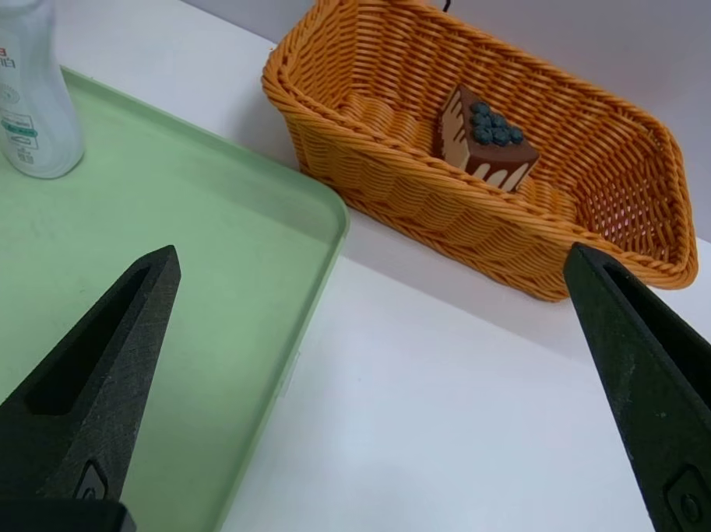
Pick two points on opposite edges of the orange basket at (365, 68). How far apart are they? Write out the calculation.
Physical span ≈ 29.2 cm
Edges: (274, 50), (696, 257)
Apparent span = √((696 − 274)² + (257 − 50)²) = 470 px
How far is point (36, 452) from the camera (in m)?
0.066
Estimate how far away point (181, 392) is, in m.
0.264
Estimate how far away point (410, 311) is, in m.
0.339
